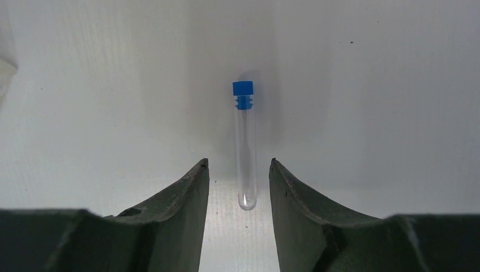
- How far forward, along the gripper's axis, is the blue-capped tube at (245, 149) from the tips of the jaws in cm? Just the number.
= 1.5
